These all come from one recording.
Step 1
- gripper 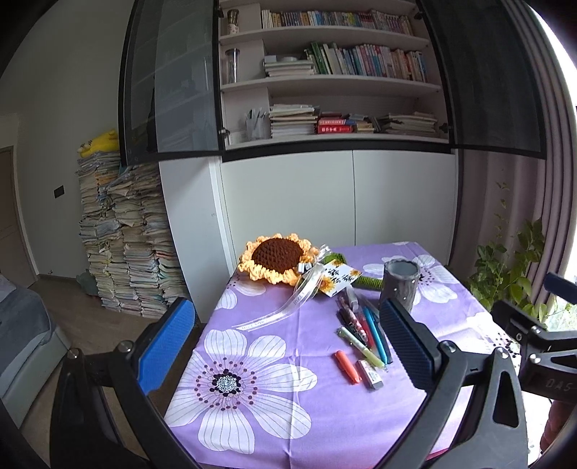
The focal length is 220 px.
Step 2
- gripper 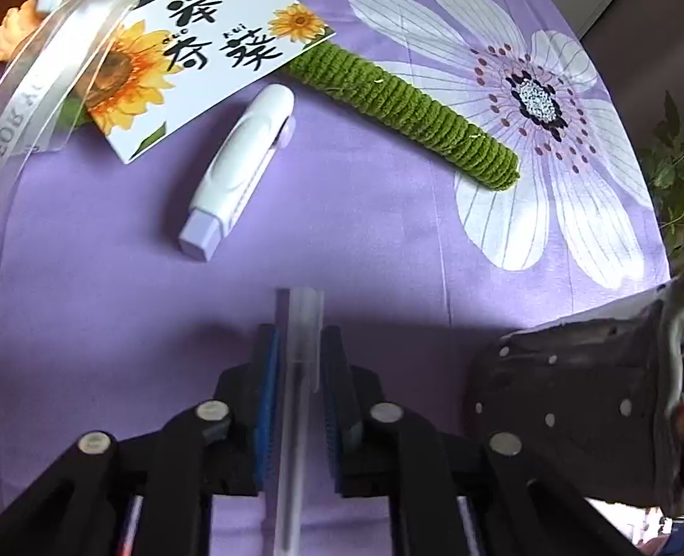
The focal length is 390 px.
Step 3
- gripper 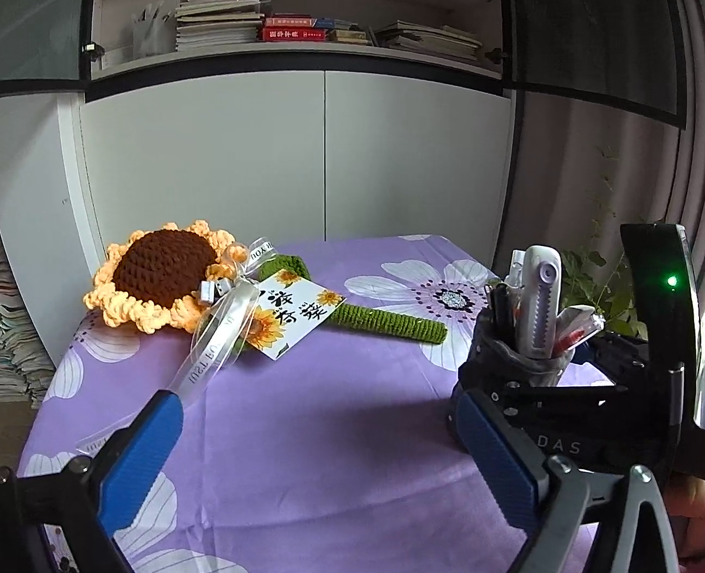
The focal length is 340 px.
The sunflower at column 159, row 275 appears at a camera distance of 31.0 centimetres.
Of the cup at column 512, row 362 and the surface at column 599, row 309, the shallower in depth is the cup at column 512, row 362.
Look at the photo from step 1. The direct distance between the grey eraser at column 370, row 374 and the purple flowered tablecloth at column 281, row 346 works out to 15.3 centimetres.
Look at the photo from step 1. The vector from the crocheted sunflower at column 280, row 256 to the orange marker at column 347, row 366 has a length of 31.2 centimetres.
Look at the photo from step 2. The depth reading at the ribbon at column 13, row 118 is 9.5 centimetres.
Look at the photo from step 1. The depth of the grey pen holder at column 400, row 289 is 33.8 centimetres.
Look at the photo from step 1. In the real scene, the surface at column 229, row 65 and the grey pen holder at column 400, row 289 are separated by 101.2 centimetres, point to point.
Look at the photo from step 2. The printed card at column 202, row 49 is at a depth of 13.4 centimetres.
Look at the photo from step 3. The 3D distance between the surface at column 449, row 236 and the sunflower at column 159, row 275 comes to 76.3 centimetres.
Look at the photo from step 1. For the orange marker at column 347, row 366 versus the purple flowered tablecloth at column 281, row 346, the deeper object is the purple flowered tablecloth.
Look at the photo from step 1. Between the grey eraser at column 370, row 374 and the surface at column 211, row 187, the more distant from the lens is the surface at column 211, row 187.
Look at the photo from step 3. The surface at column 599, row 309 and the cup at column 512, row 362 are 51.9 centimetres apart.
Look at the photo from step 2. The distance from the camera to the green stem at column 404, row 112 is 16.1 centimetres.
